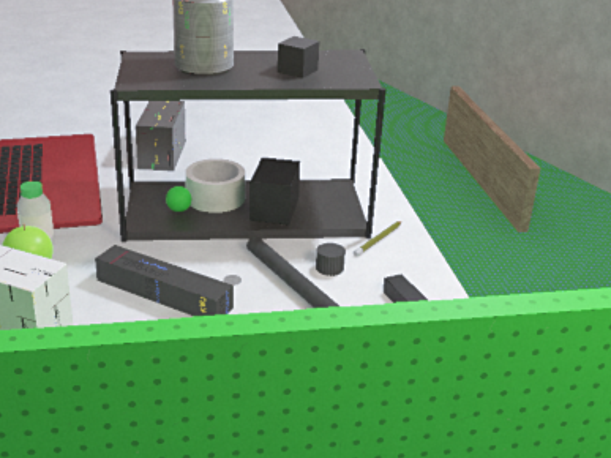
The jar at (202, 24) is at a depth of 1.2 m.
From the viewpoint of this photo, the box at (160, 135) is 1.4 m away.
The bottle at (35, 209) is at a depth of 1.2 m.
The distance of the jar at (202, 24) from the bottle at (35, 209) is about 0.4 m.
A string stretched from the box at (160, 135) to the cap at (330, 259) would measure 0.4 m.
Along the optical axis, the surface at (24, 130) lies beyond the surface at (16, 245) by 0.5 m.
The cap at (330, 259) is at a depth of 1.2 m.
